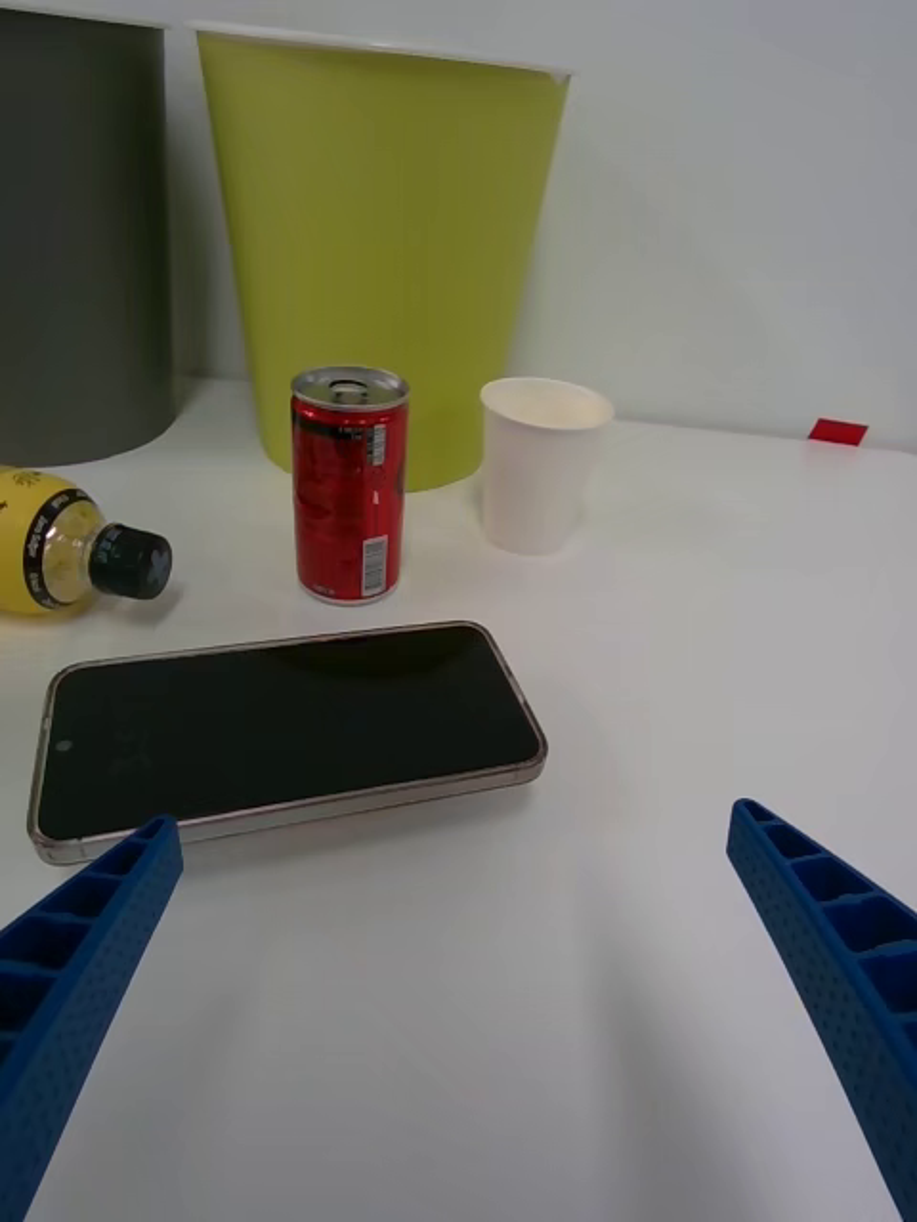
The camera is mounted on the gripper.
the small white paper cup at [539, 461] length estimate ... 10.0 cm
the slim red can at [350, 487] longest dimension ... 11.1 cm
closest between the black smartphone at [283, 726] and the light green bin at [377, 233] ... The black smartphone
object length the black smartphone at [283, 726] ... 16.3 cm
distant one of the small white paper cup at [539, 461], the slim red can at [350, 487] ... The small white paper cup
